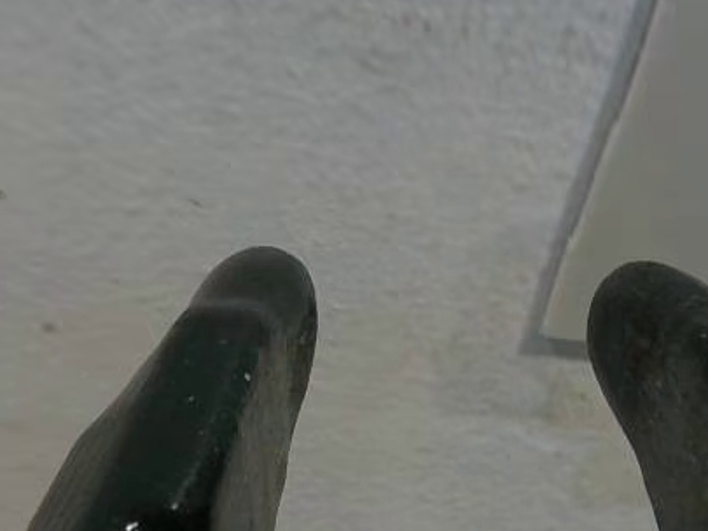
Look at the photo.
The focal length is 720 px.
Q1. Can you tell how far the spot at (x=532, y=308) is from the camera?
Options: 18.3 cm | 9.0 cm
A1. 18.3 cm

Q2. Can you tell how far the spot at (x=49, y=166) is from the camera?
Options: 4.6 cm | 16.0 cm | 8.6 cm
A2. 16.0 cm

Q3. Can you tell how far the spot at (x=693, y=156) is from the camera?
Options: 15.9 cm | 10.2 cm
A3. 15.9 cm

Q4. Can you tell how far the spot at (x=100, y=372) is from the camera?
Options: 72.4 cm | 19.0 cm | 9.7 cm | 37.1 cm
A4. 19.0 cm

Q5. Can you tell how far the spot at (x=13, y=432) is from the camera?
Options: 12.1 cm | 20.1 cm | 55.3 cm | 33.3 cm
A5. 20.1 cm

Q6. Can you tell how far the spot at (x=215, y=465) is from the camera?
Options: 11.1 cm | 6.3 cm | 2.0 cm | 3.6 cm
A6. 6.3 cm

